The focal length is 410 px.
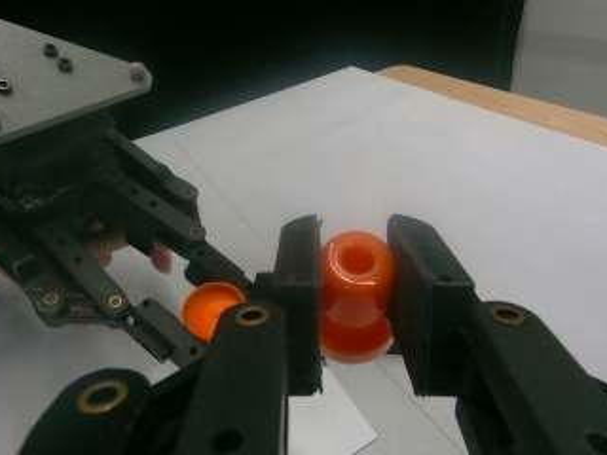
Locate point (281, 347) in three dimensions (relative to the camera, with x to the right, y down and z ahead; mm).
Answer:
(-3, 18, 61)

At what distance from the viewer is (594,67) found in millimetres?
1402

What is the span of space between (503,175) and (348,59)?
0.498m

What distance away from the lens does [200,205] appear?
1.236 ft

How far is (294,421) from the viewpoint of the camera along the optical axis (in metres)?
0.205

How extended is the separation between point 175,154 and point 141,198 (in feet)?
0.961

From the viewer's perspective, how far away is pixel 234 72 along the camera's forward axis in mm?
612

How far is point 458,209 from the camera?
318mm

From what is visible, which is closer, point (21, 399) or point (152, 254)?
point (152, 254)

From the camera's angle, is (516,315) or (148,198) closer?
(516,315)

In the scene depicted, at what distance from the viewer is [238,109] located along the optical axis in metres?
0.543

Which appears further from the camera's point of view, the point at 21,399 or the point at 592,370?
the point at 21,399

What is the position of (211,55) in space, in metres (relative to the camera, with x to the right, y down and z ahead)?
(-0.129, -0.242, 0.584)

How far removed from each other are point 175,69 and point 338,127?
0.252m

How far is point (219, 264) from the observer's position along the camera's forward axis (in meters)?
0.189

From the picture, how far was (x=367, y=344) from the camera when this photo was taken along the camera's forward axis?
94mm

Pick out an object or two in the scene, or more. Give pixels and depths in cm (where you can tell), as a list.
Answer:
- paper [334,427]: 19.9 cm
- orange cap [211,308]
- orange stamp [355,292]: 8.9 cm

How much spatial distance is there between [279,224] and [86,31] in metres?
0.371
